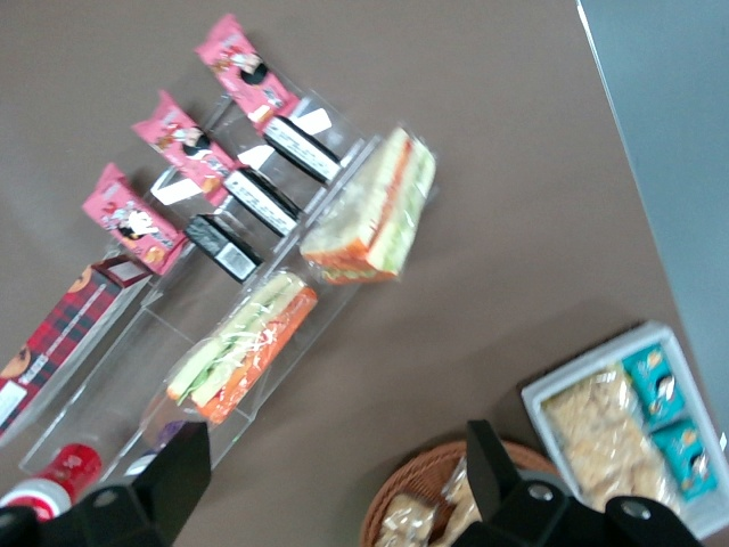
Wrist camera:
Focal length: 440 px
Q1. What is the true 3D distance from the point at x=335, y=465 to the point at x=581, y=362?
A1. 35.7 cm

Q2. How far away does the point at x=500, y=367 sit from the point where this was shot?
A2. 59.8 cm

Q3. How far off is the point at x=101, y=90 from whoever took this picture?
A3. 50.5 cm

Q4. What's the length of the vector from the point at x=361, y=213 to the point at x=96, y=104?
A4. 40.1 cm

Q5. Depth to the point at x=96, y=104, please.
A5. 50.7 cm

